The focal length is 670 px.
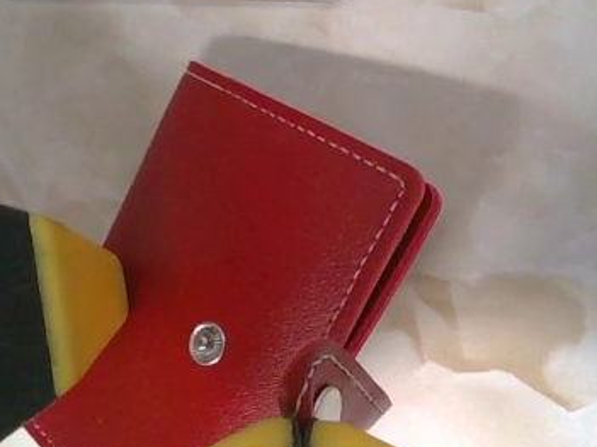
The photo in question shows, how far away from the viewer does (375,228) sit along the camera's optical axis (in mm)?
131

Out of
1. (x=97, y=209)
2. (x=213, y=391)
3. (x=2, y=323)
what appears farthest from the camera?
(x=97, y=209)

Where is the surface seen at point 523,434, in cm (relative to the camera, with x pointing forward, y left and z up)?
(15.4, -5.2, -4.8)

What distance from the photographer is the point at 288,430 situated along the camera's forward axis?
3.44 inches

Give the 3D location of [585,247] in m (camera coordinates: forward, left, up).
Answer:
(0.151, -0.065, -0.005)

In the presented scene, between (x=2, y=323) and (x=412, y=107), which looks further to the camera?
(x=412, y=107)

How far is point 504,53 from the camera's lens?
0.513ft

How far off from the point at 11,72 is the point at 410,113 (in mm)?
118

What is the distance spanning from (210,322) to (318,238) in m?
0.031

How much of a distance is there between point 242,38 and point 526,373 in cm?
10.9

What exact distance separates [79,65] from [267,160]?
77 millimetres

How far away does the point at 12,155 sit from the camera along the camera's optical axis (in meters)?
0.194

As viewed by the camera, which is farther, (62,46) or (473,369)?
(62,46)

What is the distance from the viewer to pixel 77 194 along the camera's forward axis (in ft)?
0.617

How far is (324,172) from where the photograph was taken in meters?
0.138

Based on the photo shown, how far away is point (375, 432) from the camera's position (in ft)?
0.538

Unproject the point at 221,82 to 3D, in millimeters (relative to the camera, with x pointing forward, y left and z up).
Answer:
(153, 18, 32)

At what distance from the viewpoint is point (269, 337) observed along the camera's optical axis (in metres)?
0.139

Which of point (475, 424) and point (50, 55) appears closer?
point (475, 424)

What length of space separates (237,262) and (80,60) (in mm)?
85

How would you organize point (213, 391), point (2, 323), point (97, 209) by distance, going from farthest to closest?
point (97, 209) → point (213, 391) → point (2, 323)

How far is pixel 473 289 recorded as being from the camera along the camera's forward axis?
6.22 inches

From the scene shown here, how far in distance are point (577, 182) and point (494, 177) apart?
0.018 meters
